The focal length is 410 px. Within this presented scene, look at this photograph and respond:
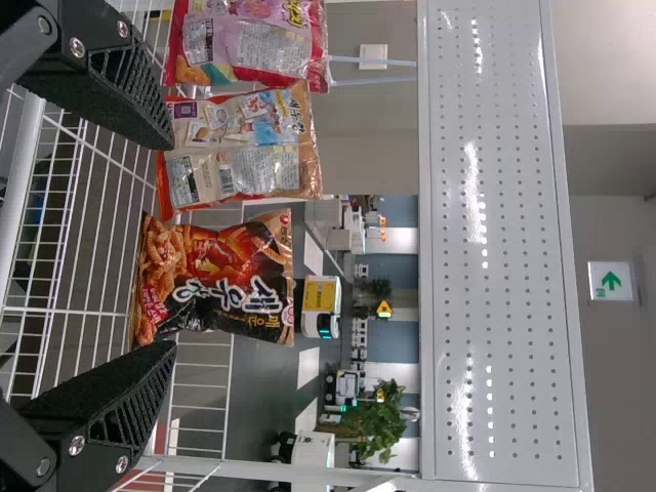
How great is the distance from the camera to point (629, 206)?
2305 millimetres

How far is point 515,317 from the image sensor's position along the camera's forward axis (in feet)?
1.650

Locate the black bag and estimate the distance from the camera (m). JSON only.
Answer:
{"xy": [220, 278], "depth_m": 0.471}

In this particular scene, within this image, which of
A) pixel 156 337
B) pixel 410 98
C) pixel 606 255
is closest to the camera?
pixel 156 337

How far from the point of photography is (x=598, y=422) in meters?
2.188

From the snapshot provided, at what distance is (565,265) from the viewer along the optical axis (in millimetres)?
514

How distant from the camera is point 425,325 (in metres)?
0.509

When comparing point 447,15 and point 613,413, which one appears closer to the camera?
point 447,15

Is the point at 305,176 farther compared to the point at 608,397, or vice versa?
the point at 608,397

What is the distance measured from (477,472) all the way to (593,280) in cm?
228.0

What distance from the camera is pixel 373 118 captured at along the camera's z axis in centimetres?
167.5

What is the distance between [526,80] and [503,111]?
5.9 cm

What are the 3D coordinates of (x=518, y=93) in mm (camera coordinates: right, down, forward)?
(261, -211, 564)

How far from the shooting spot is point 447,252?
528mm

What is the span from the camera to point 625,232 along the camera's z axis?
230.0 cm

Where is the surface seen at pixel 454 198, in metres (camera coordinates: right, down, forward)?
(0.163, -0.061, 0.541)

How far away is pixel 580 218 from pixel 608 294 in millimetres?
460
